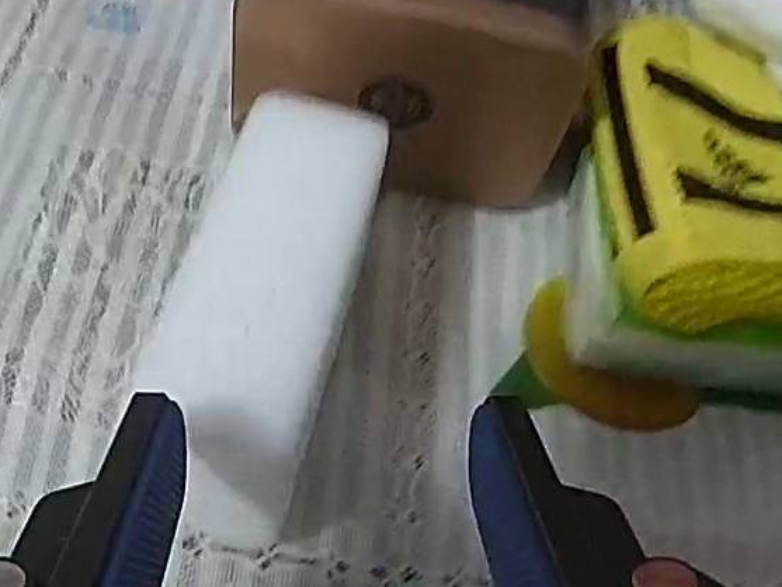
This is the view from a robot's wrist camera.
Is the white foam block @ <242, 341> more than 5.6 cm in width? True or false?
False.
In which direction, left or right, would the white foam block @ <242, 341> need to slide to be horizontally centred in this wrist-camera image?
right
